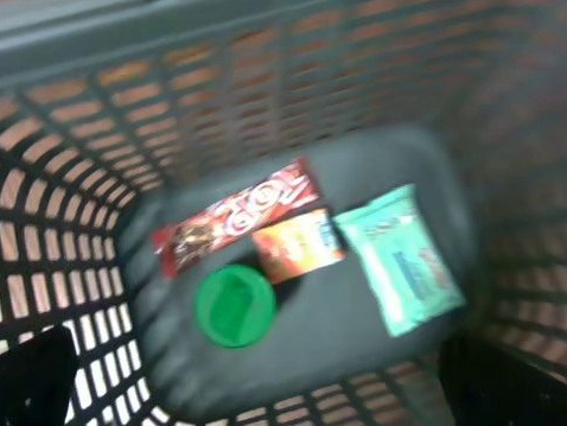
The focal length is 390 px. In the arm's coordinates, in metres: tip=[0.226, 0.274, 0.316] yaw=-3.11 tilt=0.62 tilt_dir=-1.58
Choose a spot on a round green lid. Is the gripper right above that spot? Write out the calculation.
Round green lid: at (234, 304)
Where the gripper would land: (244, 300)
Offset right in the image ≈ -0.008 m
Offset up in the image ≈ -0.003 m
Image right, in the arm's axes = (cos(yaw), sin(yaw)) = (cos(-3.11), sin(-3.11)) = (-1.000, -0.032)
Image up, in the arm's axes = (-sin(yaw), cos(yaw)) = (0.032, -1.000)
Move = offset right × image right + offset up × image up = -0.008 × (-1.000, -0.032) + (-0.003) × (0.032, -1.000) = (0.008, 0.003) m
New position = tip + move = (0.226, 0.274) + (0.008, 0.003) = (0.234, 0.277) m
Distance to move = √(0.008² + 0.003²) = 0.009 m
Lined up (within 0.02 m)? 0.009 < 0.02, so yes
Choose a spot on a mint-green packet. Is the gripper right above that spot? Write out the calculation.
Mint-green packet: at (402, 260)
Where the gripper would land: (244, 300)
Offset right in the image ≈ 0.152 m
Offset up in the image ≈ 0.035 m
Image right, in the arm's axes = (cos(yaw), sin(yaw)) = (cos(-3.11), sin(-3.11)) = (-1.000, -0.032)
Image up, in the arm's axes = (-sin(yaw), cos(yaw)) = (0.032, -1.000)
Move = offset right × image right + offset up × image up = 0.152 × (-1.000, -0.032) + 0.035 × (0.032, -1.000) = (-0.151, -0.040) m
New position = tip + move = (0.226, 0.274) + (-0.151, -0.040) = (0.075, 0.234) m
Distance to move = √((-0.151)² + (-0.040)²) = 0.156 m
Lined up (within 0.02 m)? 0.156 ≥ 0.02, so no
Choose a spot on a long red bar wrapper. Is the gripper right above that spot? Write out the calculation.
Long red bar wrapper: at (234, 217)
Where the gripper would land: (244, 300)
Offset right in the image ≈ -0.011 m
Offset up in the image ≈ 0.076 m
Image right, in the arm's axes = (cos(yaw), sin(yaw)) = (cos(-3.11), sin(-3.11)) = (-1.000, -0.032)
Image up, in the arm's axes = (-sin(yaw), cos(yaw)) = (0.032, -1.000)
Move = offset right × image right + offset up × image up = -0.011 × (-1.000, -0.032) + 0.076 × (0.032, -1.000) = (0.013, -0.076) m
New position = tip + move = (0.226, 0.274) + (0.013, -0.076) = (0.239, 0.198) m
Distance to move = √(0.013² + (-0.076)²) = 0.077 m
Lined up (within 0.02 m)? 0.077 ≥ 0.02, so no
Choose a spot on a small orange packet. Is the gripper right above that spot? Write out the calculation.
Small orange packet: at (297, 246)
Where the gripper would land: (244, 300)
Offset right in the image ≈ 0.050 m
Offset up in the image ≈ 0.047 m
Image right, in the arm's axes = (cos(yaw), sin(yaw)) = (cos(-3.11), sin(-3.11)) = (-1.000, -0.032)
Image up, in the arm's axes = (-sin(yaw), cos(yaw)) = (0.032, -1.000)
Move = offset right × image right + offset up × image up = 0.050 × (-1.000, -0.032) + 0.047 × (0.032, -1.000) = (-0.048, -0.049) m
New position = tip + move = (0.226, 0.274) + (-0.048, -0.049) = (0.178, 0.225) m
Distance to move = √((-0.048)² + (-0.049)²) = 0.069 m
Lined up (within 0.02 m)? 0.069 ≥ 0.02, so no
